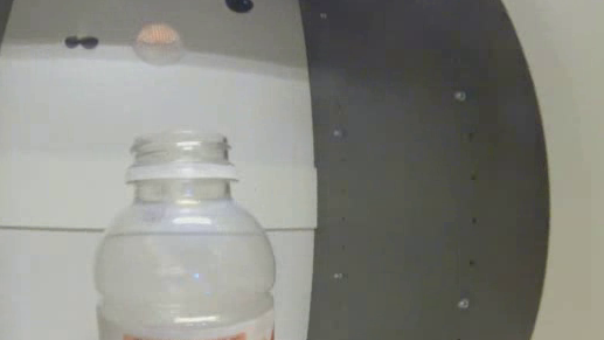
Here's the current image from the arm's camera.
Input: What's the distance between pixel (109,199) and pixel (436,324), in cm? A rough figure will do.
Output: 32 centimetres.
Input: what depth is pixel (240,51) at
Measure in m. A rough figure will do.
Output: 0.43 metres.
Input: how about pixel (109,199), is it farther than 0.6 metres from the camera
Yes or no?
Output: No.
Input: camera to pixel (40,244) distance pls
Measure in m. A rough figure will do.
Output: 0.28 metres.
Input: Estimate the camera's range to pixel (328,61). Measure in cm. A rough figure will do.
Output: 42 centimetres.
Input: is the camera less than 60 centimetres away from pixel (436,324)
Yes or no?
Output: Yes.
